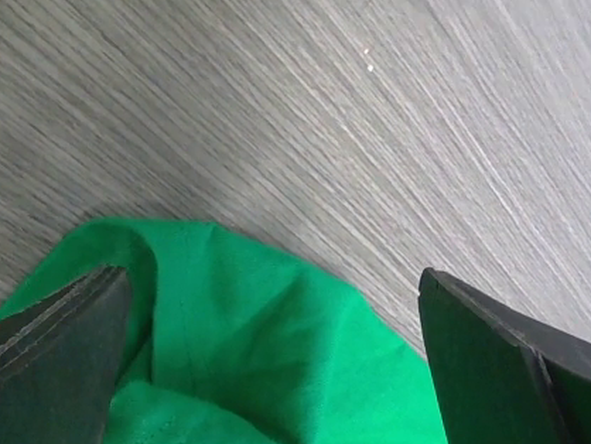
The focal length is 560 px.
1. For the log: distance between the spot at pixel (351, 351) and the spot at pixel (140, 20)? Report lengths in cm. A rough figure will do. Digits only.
14
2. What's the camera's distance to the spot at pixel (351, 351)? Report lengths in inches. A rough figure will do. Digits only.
9
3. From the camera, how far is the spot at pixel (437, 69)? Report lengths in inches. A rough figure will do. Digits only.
9
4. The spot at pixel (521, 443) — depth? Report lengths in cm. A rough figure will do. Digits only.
9
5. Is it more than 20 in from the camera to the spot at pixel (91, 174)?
No.
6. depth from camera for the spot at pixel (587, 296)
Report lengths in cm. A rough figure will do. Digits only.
34
